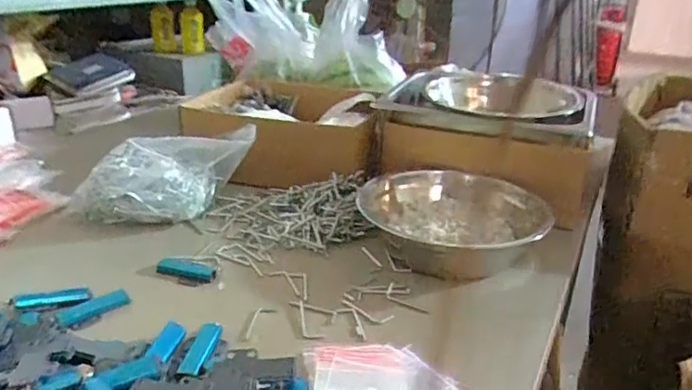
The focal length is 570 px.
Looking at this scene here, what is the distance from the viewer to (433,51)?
2.268m

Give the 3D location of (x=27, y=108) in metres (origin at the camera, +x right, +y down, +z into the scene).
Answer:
(-0.712, -0.194, 1.272)

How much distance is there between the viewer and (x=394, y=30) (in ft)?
6.140

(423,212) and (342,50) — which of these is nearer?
(423,212)

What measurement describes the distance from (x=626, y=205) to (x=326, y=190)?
43.3 centimetres

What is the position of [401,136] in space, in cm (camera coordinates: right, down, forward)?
(8.6, -9.0, 88.8)

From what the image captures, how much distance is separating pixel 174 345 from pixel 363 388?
194mm

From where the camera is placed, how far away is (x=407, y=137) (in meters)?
0.888

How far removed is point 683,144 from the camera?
803mm

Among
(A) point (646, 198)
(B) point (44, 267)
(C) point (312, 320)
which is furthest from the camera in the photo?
(A) point (646, 198)

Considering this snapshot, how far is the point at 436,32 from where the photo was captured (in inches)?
82.79

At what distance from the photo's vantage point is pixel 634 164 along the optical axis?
82.4 centimetres

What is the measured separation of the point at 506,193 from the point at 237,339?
44.1 cm

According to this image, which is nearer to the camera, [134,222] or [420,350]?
[420,350]

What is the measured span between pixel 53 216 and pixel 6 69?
27.50 inches

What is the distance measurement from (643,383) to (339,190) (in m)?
0.518

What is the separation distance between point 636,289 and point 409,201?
346 millimetres

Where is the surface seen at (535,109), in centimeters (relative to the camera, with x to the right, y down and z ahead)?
(35.8, -16.2, 107.5)

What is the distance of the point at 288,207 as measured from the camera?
842 millimetres

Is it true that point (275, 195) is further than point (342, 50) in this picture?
No

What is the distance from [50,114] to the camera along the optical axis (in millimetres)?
1295

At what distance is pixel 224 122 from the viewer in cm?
99.7

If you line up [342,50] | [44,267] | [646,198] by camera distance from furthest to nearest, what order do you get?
[342,50] > [646,198] > [44,267]
